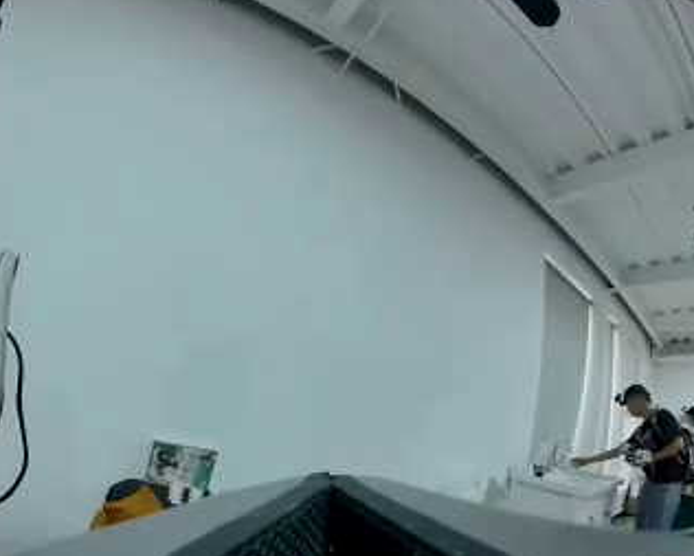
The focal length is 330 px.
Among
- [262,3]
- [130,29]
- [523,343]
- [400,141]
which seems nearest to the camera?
[130,29]

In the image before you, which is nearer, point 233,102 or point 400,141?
point 233,102

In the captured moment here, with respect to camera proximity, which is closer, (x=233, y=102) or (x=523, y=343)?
(x=233, y=102)

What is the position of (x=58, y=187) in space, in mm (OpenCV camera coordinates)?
(-917, -310, 839)

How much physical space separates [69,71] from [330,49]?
4.111 ft

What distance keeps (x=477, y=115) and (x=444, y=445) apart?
77.10 inches

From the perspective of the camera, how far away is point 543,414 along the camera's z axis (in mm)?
2227

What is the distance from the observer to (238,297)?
1.110m

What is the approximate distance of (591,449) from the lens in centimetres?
293.1

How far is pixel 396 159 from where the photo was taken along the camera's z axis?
1701 mm

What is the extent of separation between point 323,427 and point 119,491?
0.737 meters

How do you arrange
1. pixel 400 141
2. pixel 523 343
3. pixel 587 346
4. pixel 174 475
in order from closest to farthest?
pixel 174 475
pixel 400 141
pixel 523 343
pixel 587 346

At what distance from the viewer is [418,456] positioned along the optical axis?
140.2 cm

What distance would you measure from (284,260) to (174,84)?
2.741ft

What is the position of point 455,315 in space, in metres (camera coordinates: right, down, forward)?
(0.578, 0.193, 1.713)

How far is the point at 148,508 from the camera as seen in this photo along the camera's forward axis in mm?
693

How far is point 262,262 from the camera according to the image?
1184mm

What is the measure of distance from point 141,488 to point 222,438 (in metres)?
0.303

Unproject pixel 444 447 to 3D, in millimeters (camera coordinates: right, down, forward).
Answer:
(499, 839, 1505)

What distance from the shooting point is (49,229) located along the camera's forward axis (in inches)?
31.77

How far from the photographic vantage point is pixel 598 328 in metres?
3.253

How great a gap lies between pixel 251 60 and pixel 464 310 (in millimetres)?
1639
